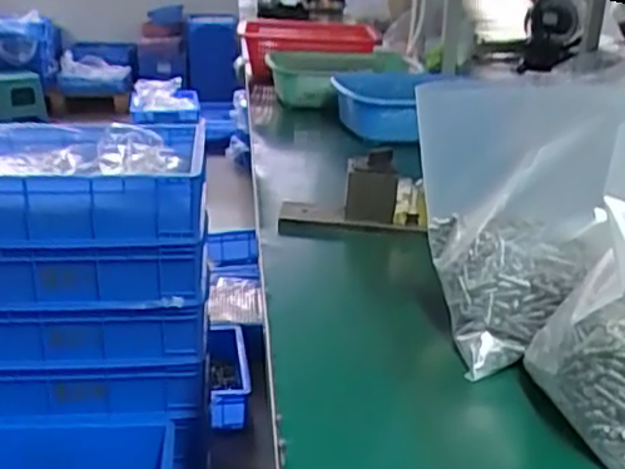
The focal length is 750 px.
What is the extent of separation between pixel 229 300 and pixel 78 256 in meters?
0.93

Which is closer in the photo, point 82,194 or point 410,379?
point 410,379

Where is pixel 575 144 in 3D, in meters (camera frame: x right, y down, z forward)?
(0.183, -0.062, 0.530)

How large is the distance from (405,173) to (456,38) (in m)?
0.78

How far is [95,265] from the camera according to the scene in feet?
3.60

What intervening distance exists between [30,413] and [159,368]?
0.22 meters

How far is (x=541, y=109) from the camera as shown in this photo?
530mm

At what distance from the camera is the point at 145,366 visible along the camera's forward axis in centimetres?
116.4

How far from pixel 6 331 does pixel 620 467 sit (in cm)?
92.9

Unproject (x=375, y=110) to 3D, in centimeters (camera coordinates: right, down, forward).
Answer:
(9.8, -19.4, 118.9)

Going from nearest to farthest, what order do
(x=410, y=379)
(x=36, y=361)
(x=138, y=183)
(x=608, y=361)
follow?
(x=608, y=361) < (x=410, y=379) < (x=138, y=183) < (x=36, y=361)

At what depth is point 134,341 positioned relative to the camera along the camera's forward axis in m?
1.15

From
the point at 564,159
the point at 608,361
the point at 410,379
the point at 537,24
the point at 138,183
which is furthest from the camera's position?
the point at 537,24

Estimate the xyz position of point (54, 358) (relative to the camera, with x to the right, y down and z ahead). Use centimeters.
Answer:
(-40.0, 19.1, 115.3)

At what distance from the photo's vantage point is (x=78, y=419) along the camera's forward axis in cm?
118.3

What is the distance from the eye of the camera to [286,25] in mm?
1360

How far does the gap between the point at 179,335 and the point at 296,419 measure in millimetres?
476

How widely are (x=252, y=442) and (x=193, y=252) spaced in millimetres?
706

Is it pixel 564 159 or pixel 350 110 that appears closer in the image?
pixel 564 159

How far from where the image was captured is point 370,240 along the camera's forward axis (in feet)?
2.65

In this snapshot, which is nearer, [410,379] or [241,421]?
[410,379]

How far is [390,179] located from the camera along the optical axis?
784 millimetres

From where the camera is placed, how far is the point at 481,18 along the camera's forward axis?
160.3cm
